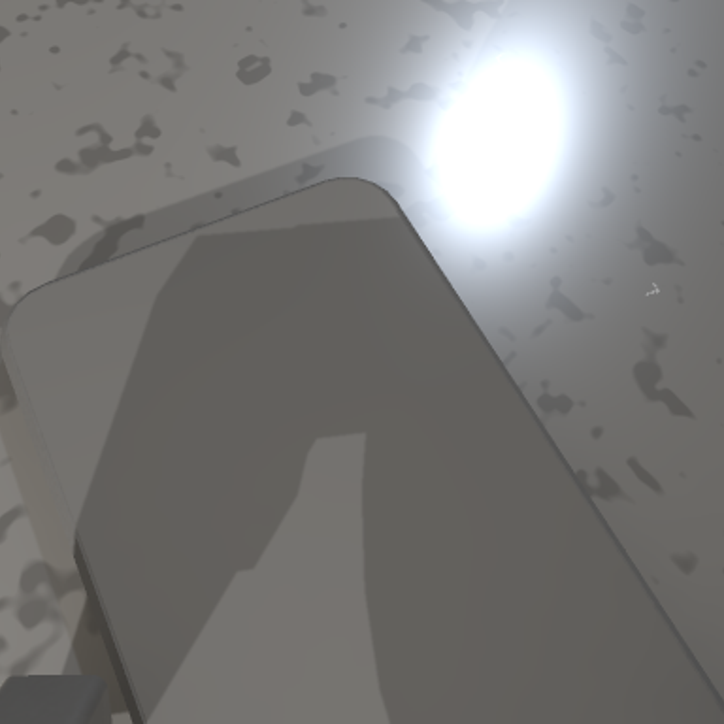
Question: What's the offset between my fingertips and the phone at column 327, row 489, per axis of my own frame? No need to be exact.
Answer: 2 centimeters left, 2 centimeters up and 2 centimeters forward.

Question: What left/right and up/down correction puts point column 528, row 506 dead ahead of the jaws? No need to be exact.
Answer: 1 centimeter right and 2 centimeters up.

